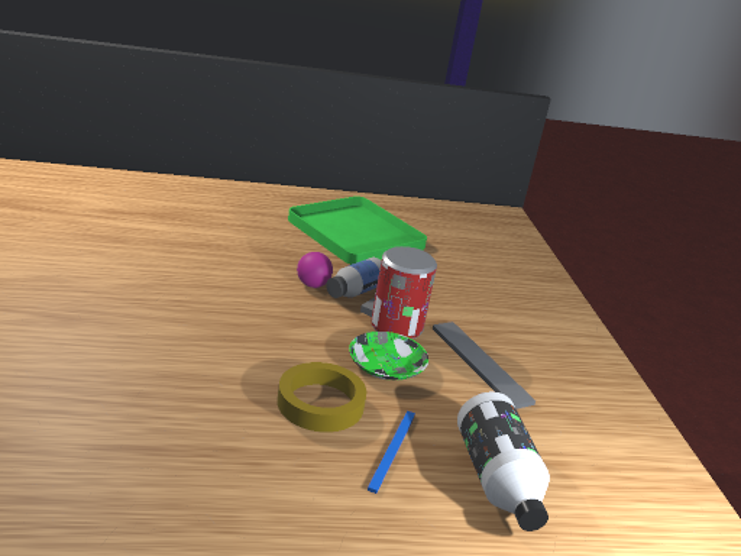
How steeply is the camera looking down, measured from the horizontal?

28°

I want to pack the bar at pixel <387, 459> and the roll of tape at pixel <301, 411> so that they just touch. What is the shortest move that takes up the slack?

5 cm

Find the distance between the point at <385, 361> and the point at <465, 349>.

12 cm

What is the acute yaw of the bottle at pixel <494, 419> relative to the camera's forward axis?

14°

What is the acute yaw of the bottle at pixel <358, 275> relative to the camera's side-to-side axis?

48°

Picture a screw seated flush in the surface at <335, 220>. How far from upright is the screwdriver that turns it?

0°

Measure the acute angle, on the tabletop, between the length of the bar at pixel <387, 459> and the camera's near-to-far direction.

14°

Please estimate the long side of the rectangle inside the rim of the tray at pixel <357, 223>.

19 cm

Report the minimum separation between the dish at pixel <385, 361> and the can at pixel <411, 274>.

1 cm

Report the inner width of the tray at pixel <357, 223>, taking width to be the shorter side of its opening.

16 cm

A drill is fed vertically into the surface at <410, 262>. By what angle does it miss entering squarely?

2°

